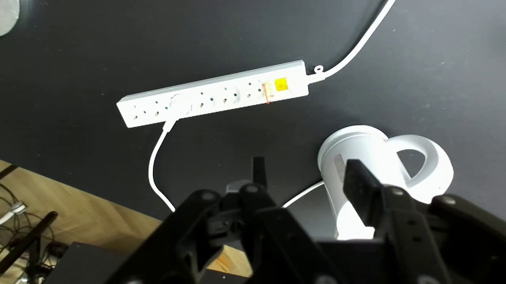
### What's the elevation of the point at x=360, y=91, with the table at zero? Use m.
0.000 meters

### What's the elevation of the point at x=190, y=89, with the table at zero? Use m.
0.032 meters

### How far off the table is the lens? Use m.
0.487 meters

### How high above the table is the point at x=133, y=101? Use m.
0.032 meters

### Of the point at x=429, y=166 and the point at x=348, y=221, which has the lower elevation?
the point at x=429, y=166

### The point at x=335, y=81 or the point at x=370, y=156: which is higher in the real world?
the point at x=370, y=156

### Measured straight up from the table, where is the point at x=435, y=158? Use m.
0.148 meters

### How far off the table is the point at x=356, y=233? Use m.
0.181 meters

